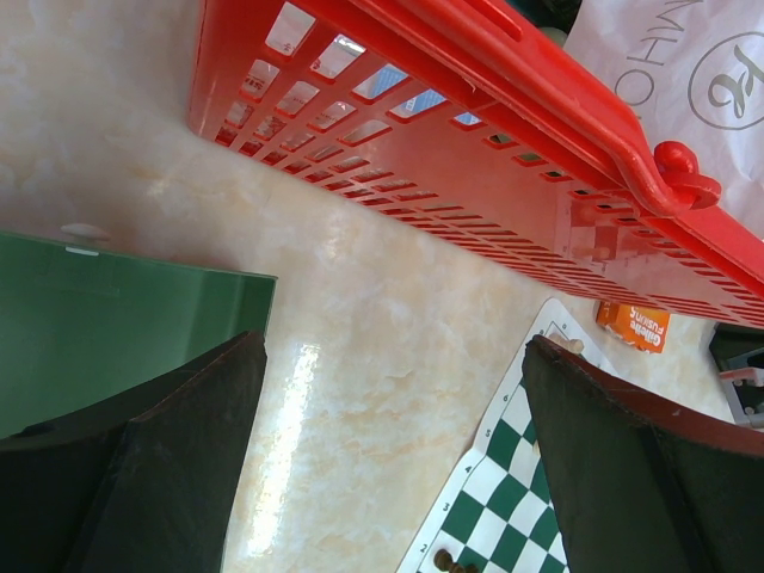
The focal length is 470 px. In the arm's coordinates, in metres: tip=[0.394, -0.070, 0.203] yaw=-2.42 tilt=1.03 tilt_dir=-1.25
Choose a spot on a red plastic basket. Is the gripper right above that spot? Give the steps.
Red plastic basket: pixel (542, 182)
Spot straight below the gripper: (267, 329)
Offset right in the picture ≈ 0.070 m
Offset up in the picture ≈ 0.063 m
Picture right, in the arm's axes = (cos(yaw), sin(yaw)) = (cos(-2.42), sin(-2.42)) = (-0.751, -0.661)
Picture up, in the arm's axes = (-sin(yaw), cos(yaw)) = (0.661, -0.751)
Move = offset right × picture right + offset up × picture up = 0.070 × (-0.751, -0.661) + 0.063 × (0.661, -0.751) = (-0.011, -0.094) m
New position = tip + move = (0.394, -0.070) + (-0.011, -0.094) = (0.383, -0.164) m
Length of the move = √((-0.011)² + (-0.094)²) = 0.095 m
Lined up (within 0.02 m)? 0.095 ≥ 0.02, so no
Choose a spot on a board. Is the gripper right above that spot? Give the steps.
Board: pixel (492, 518)
Spot straight below the gripper: (267, 329)
Offset right in the picture ≈ 0.233 m
Offset up in the picture ≈ -0.184 m
Picture right, in the arm's axes = (cos(yaw), sin(yaw)) = (cos(-2.42), sin(-2.42)) = (-0.751, -0.661)
Picture up, in the arm's axes = (-sin(yaw), cos(yaw)) = (0.661, -0.751)
Move = offset right × picture right + offset up × picture up = 0.233 × (-0.751, -0.661) + (-0.184) × (0.661, -0.751) = (-0.297, -0.016) m
New position = tip + move = (0.394, -0.070) + (-0.297, -0.016) = (0.097, -0.086) m
Length of the move = √((-0.297)² + (-0.016)²) = 0.297 m
Lined up (within 0.02 m)? 0.297 ≥ 0.02, so no
